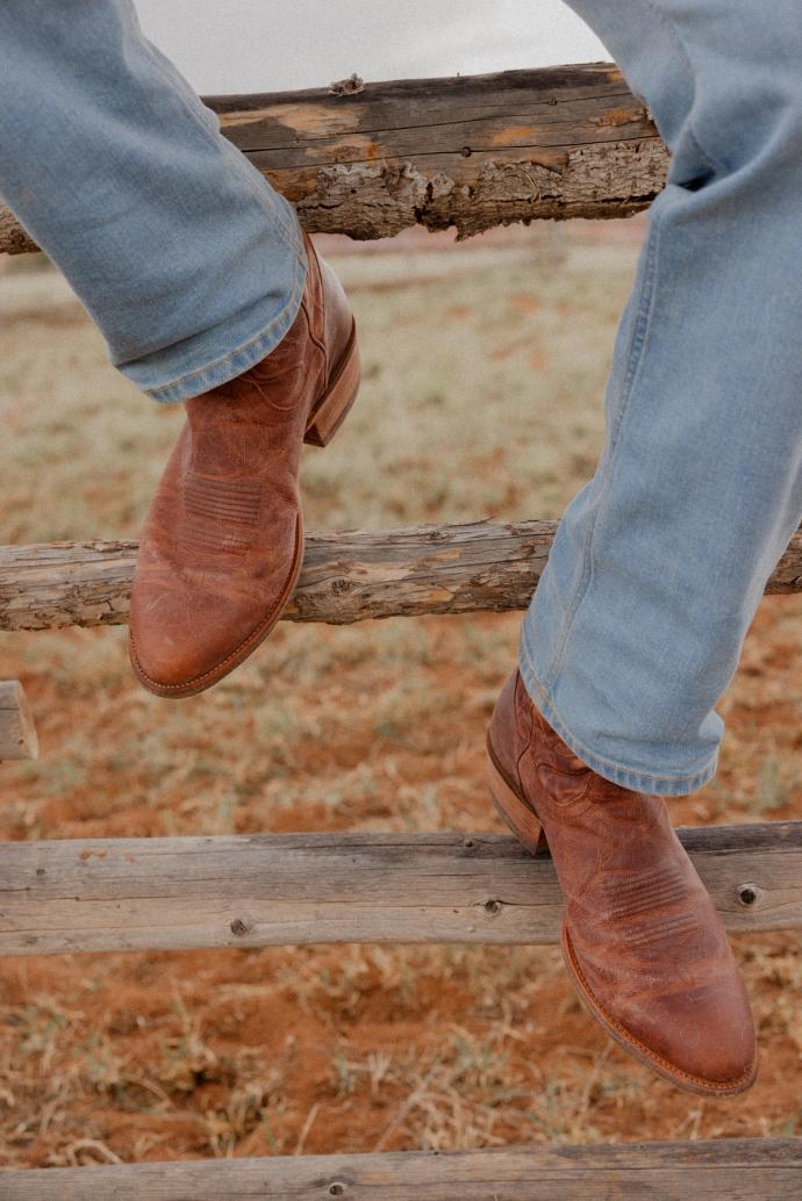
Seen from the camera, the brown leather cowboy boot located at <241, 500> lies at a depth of 96.9 cm.
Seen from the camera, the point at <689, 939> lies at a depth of 93.7 cm.
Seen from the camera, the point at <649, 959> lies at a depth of 93.1 cm.
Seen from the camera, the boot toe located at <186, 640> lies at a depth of 95.0 cm.
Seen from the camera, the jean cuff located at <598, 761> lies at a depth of 89.8 cm.
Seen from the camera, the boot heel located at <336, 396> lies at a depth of 105.4 cm.
